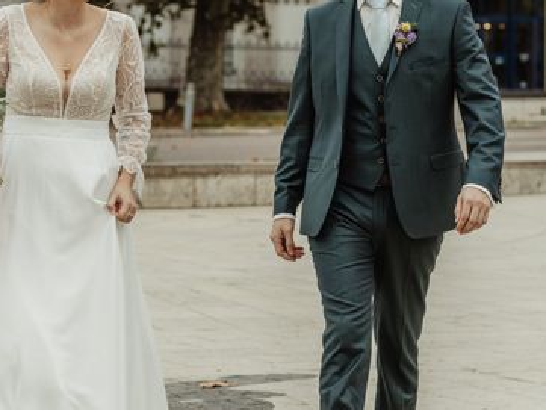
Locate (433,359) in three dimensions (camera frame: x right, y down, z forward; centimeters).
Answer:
(77, 74, 1144)

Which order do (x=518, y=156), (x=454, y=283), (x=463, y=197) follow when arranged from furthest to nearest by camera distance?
1. (x=518, y=156)
2. (x=454, y=283)
3. (x=463, y=197)

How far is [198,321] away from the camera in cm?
1320

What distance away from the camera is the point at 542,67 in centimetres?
6250

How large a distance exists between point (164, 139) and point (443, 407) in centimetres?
2815

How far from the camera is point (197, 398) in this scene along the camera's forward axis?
10.1 m

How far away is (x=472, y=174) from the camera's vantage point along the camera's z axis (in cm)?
698

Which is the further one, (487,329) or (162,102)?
(162,102)

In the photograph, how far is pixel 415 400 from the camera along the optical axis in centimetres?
745

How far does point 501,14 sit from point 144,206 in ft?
138

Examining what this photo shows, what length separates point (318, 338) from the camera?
12.5 m

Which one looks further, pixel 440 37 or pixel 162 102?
pixel 162 102

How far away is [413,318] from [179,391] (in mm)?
3133

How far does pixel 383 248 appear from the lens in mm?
7228

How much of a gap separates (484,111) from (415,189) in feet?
1.03

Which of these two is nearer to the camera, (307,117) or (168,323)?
(307,117)

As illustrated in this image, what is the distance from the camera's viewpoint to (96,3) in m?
7.72

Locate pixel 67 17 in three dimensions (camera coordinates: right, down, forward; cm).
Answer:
(-65, -59, 746)

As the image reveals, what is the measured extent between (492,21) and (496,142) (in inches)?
2190

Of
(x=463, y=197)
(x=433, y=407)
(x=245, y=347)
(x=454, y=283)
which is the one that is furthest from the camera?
(x=454, y=283)

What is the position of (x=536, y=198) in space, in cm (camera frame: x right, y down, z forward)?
(255, -6, 2303)

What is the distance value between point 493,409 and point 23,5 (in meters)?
3.15

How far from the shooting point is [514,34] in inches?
2461
